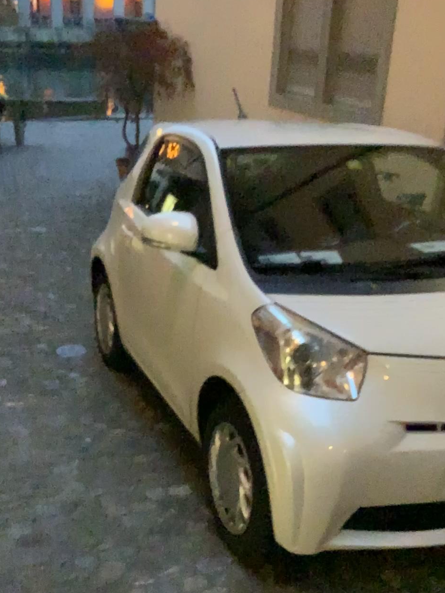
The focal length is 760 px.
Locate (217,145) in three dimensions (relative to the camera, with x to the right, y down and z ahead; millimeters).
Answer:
(-23, -705, 3628)

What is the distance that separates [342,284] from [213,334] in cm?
51

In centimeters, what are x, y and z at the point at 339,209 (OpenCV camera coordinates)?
(67, -49, 442)

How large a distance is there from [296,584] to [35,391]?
6.60 feet

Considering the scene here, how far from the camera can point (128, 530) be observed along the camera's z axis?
288 cm

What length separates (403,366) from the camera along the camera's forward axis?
249cm

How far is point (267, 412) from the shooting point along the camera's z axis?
245cm

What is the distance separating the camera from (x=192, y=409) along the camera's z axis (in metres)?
3.18

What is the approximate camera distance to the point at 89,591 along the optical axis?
2517mm

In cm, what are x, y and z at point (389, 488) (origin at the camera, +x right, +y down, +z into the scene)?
(54, 62, 246)

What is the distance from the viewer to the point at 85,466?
132 inches

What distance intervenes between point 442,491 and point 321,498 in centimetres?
45

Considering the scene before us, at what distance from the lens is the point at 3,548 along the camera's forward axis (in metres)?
2.72

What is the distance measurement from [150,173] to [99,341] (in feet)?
3.50

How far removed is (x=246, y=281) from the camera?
2.76 m

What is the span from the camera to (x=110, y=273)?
4.20 m
